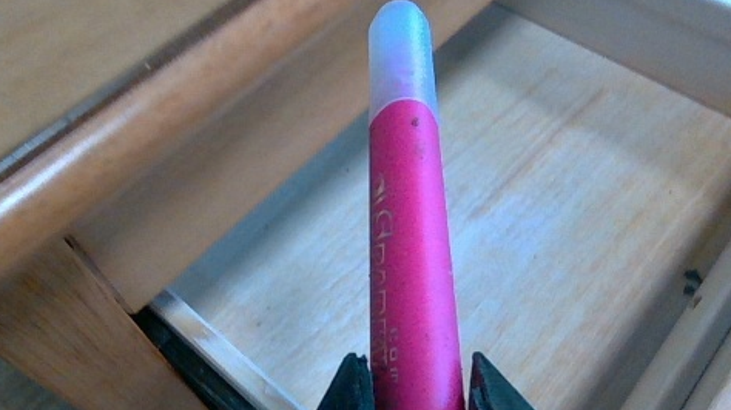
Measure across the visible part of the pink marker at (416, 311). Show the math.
Real size ≈ 1.4 cm
Edge pixels: (370, 314), (455, 309)
Apparent size = sqrt((455 - 370)^2 + (314 - 309)^2) = 85 px
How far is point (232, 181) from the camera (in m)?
0.218
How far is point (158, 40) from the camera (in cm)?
16.4
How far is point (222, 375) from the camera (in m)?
0.256
